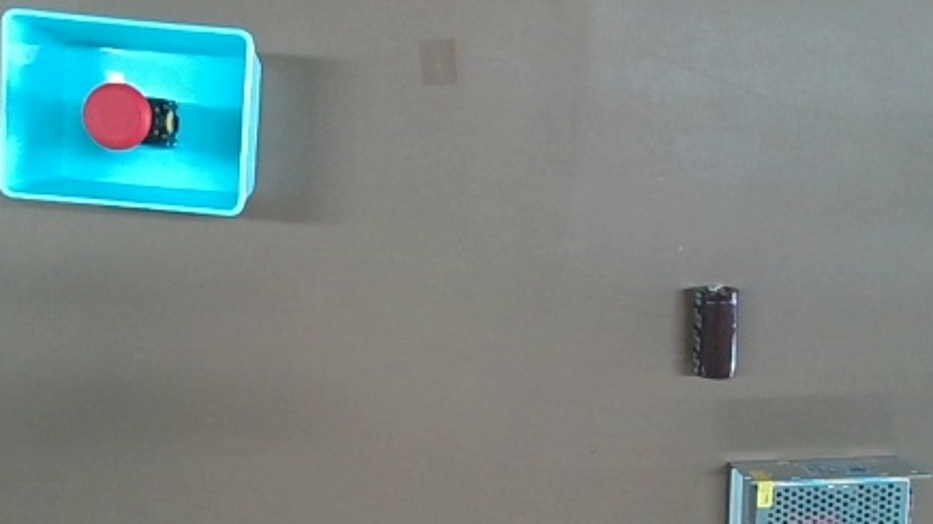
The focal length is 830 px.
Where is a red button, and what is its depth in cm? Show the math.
Location: (118, 116)
Endpoints: (84, 116), (150, 116)
Size in pixels = 150 - 84 = 66 px
Real size: about 3.8 cm
Depth = focal length * real size / size in pixels = 830 * 3.8 / 66 = 47.8 cm
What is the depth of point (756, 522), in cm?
57.6
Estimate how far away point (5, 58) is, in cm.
47.9
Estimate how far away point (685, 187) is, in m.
0.57
